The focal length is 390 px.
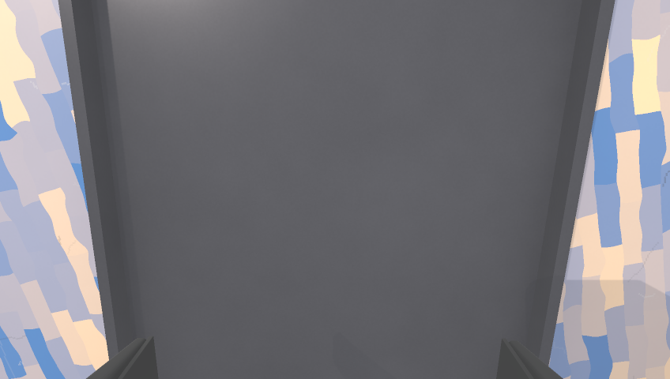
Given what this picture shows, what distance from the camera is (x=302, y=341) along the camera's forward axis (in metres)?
0.162

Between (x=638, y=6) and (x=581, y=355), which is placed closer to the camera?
(x=638, y=6)

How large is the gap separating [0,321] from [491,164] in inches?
8.42

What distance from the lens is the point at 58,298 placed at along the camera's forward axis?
0.534 feet

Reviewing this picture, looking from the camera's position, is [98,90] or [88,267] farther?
[88,267]

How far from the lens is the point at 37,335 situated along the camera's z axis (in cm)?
16.7

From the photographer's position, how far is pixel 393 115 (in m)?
0.138

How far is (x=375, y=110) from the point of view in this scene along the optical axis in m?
0.138

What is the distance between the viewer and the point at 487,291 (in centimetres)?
15.4

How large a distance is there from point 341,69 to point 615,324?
15.2cm

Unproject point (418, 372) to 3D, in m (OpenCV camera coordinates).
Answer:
(0.035, 0.078, 0.164)

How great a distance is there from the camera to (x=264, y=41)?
0.436ft

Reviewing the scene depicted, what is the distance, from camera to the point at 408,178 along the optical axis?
144 millimetres

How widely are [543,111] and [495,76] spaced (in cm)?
2.2

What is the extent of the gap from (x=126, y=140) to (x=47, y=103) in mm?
33

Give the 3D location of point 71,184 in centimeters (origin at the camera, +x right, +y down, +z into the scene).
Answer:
(-10.3, -0.2, 15.0)
